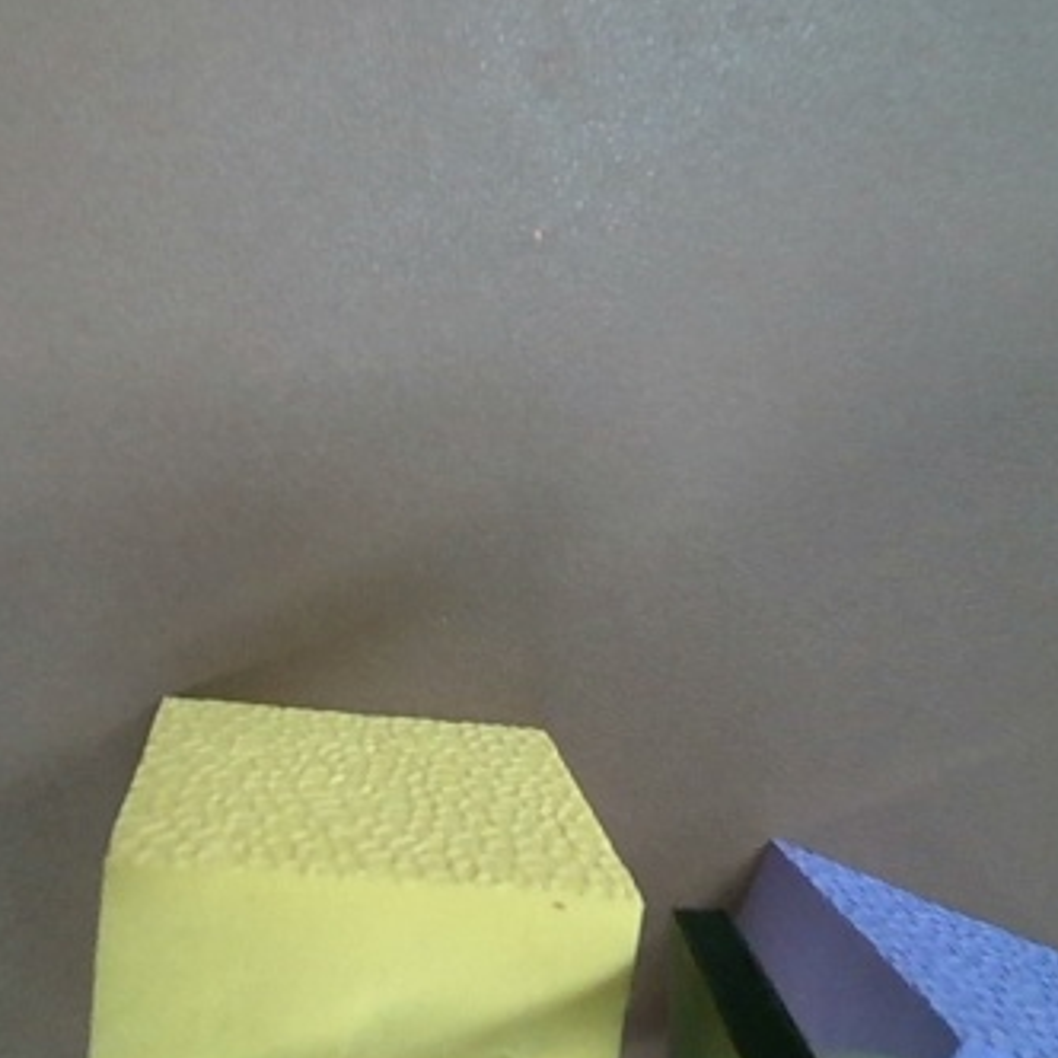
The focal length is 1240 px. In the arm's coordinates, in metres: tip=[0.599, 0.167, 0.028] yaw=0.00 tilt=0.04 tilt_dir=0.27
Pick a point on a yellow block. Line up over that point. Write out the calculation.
Yellow block: pixel (368, 935)
Going straight down, the gripper lands at: (305, 935)
Offset right in the image: about 0.008 m
Offset up in the image: about 0.012 m
Image right, in the arm's axes = (cos(yaw), sin(yaw)) = (cos(0.00), sin(0.00)) = (1.000, 0.000)
Image up, in the arm's axes = (-sin(yaw), cos(yaw)) = (0.000, 1.000)
Move = offset right * image right + offset up * image up = 0.008 * (1.000, 0.000) + 0.012 * (0.000, 1.000) = (0.008, 0.012) m
New position = tip + move = (0.599, 0.167) + (0.008, 0.012) = (0.607, 0.179) m
Length of the move = sqrt(0.008^2 + 0.012^2) = 0.014 m
Lined up already (within 0.02 m)? 0.014 < 0.02, so yes
